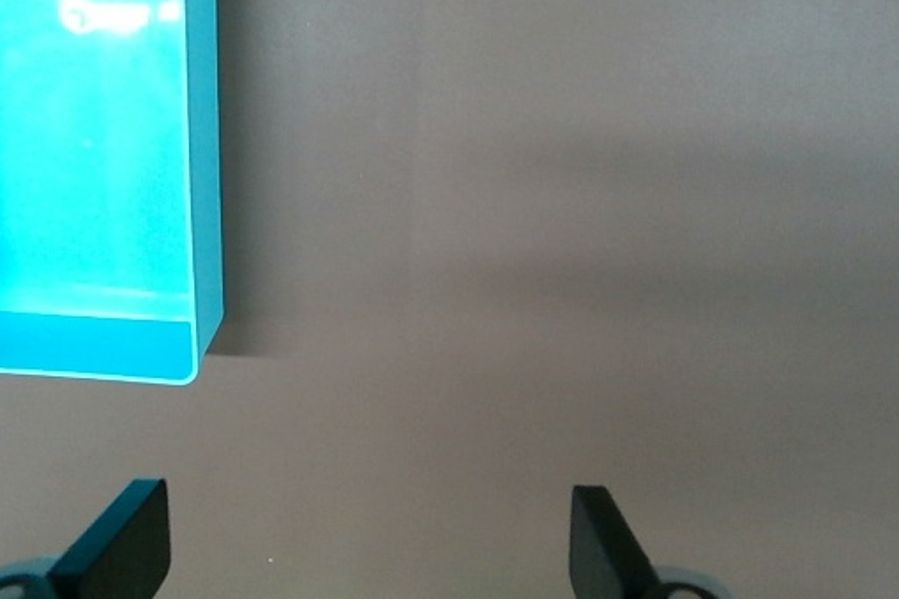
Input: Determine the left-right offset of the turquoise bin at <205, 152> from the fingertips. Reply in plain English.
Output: The arm's lateral step to align the jaws with the turquoise bin at <205, 152> is 0.148 metres left.
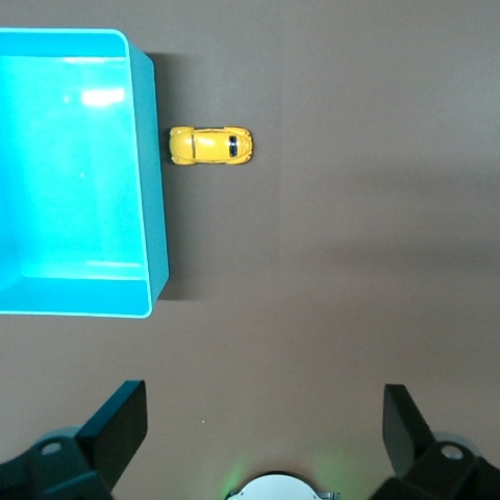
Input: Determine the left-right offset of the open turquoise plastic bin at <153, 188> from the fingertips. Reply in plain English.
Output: The arm's lateral step to align the jaws with the open turquoise plastic bin at <153, 188> is 0.162 metres left.
